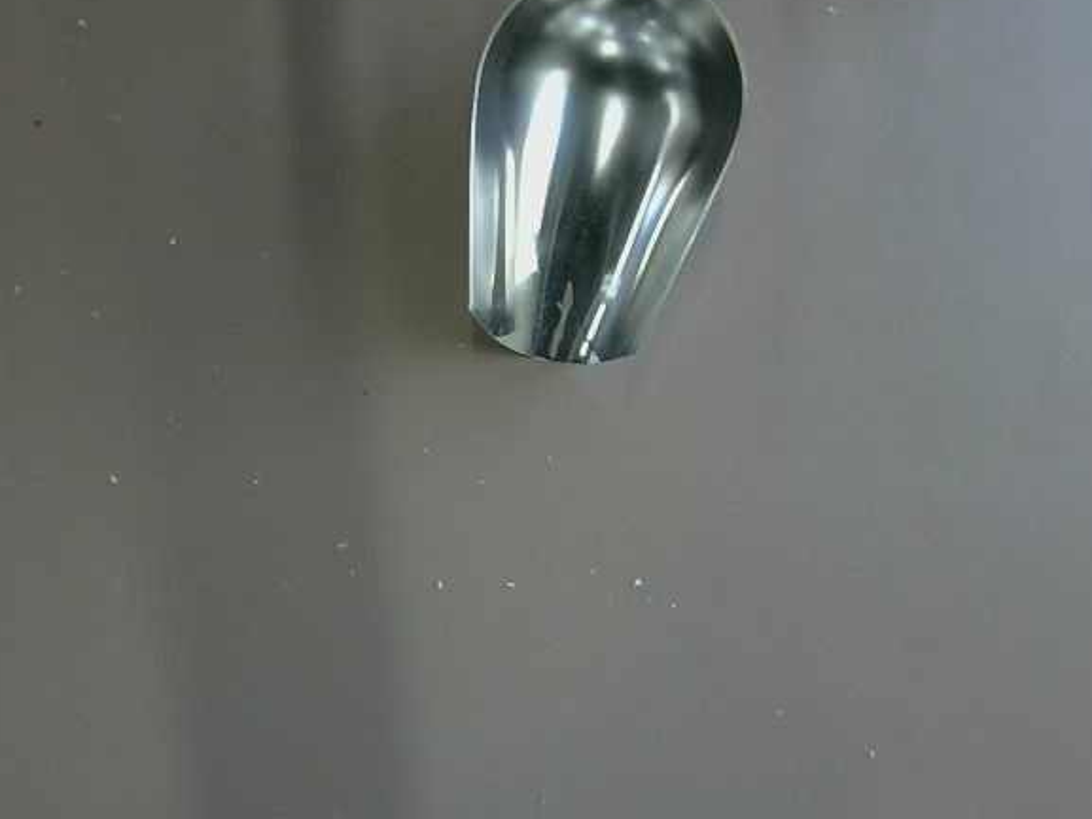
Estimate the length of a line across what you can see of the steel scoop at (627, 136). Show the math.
True size: about 9.4 cm
Endpoints: (473, 133), (733, 139)
Apparent size = sqrt((733 - 473)^2 + (139 - 133)^2) = 260 px
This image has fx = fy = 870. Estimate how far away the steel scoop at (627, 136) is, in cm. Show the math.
Depth = focal length * true size / apparent size = 870 * 9.4 / 260 = 31.5 cm
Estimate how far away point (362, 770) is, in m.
0.36
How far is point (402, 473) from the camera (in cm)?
35.5
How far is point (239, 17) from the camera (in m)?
0.35
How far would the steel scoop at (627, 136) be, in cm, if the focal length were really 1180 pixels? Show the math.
Depth = focal length * true size / apparent size = 1180 * 9.4 / 260 = 42.7 cm
